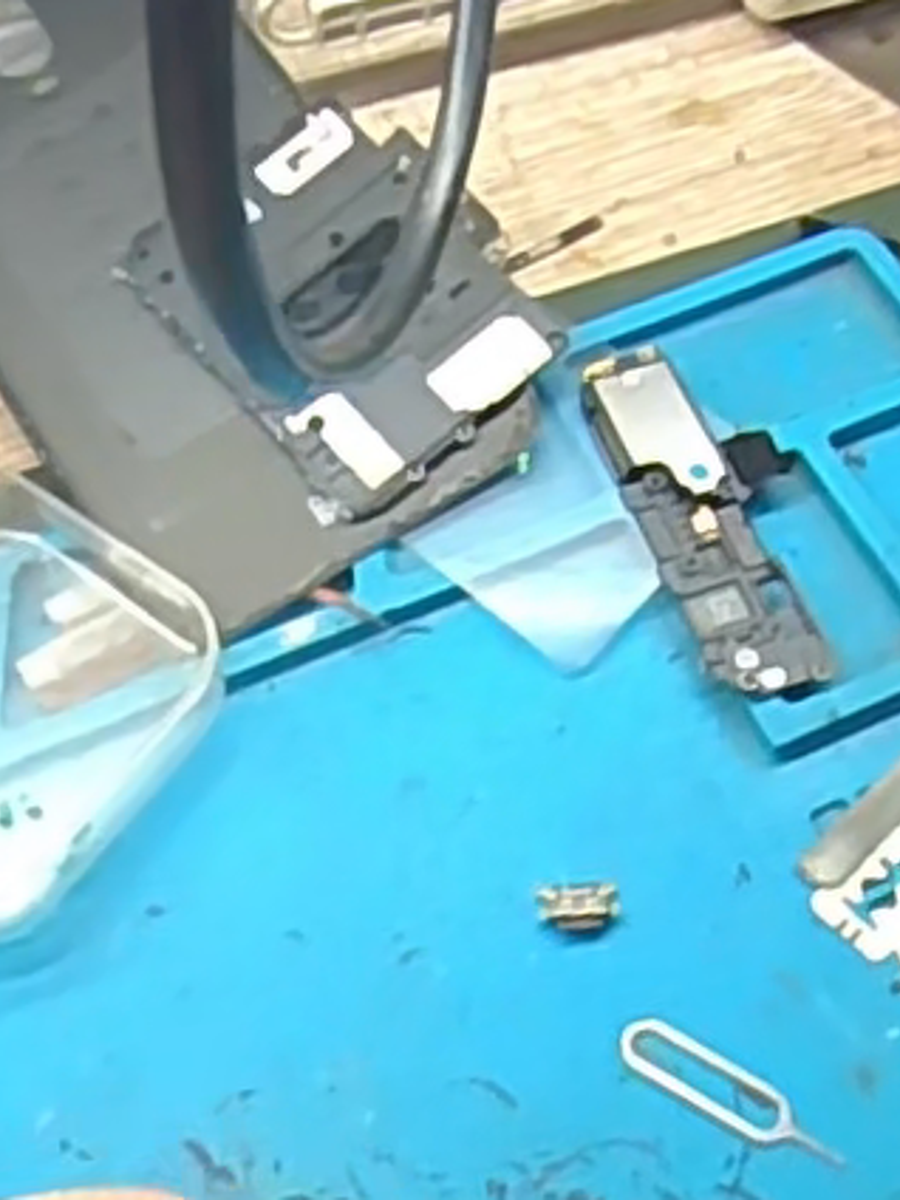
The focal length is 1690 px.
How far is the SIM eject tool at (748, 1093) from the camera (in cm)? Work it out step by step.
Opposite edges: (621, 1031), (842, 1164)
Actual size parallel to the image plane: about 3.5 cm
Apparent size = sqrt((842 - 621)^2 + (1164 - 1031)^2) = 258 px
Distance from the camera = focal length * actual size / apparent size = 1690 * 3.5 / 258 = 22.9 cm
